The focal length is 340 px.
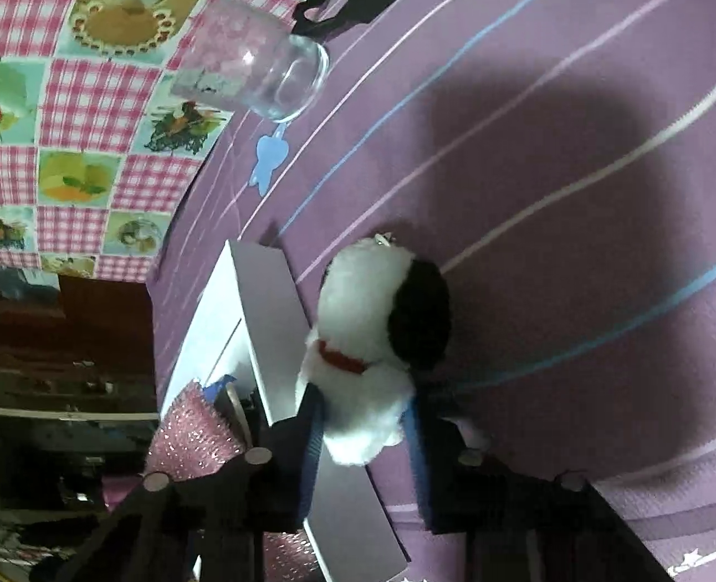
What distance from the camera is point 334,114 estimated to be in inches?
7.46

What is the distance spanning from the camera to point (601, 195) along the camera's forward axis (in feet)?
0.26

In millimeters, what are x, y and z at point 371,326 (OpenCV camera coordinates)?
(4, 11, 105)

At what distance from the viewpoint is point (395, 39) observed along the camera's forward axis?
6.08 inches

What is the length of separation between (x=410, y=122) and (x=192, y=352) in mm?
236

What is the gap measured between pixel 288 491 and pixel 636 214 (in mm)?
118

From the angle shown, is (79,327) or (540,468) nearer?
(540,468)

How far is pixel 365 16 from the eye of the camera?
0.17 metres

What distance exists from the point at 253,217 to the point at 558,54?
0.771 feet

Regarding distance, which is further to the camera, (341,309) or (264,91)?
(264,91)

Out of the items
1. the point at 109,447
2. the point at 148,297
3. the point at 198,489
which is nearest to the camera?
the point at 198,489

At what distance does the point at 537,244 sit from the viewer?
97 millimetres

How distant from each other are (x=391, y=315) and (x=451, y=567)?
0.11 meters

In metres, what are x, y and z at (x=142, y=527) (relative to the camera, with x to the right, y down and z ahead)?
(-0.047, 0.050, 0.048)

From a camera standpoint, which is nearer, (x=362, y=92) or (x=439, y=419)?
(x=439, y=419)

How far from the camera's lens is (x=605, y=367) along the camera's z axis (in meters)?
0.08

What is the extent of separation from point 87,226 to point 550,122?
0.57 metres

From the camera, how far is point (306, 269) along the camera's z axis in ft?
0.63

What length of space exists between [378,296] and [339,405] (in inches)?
1.48

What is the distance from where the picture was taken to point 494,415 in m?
0.10

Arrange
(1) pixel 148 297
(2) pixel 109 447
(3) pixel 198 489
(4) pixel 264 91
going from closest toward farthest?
1. (3) pixel 198 489
2. (4) pixel 264 91
3. (1) pixel 148 297
4. (2) pixel 109 447

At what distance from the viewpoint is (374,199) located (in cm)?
15.5

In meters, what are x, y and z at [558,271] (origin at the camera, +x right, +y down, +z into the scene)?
(0.061, -0.006, 0.091)
